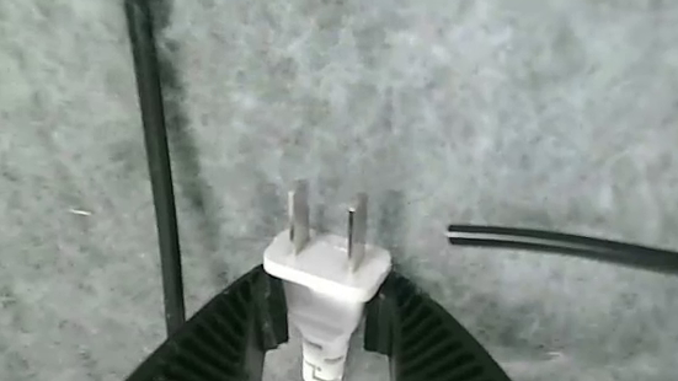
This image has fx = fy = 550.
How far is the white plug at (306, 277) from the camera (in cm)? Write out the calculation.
Real size ≈ 2.3 cm
Opposite edges: (264, 259), (365, 302)
Size in the image = √((365 - 264)² + (302 - 259)²) = 110 px
Depth = focal length · real size / size in the image = 550 · 2.3 / 110 = 11.5 cm
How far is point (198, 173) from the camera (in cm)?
11.8
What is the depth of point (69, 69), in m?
0.11
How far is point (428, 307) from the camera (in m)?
0.11
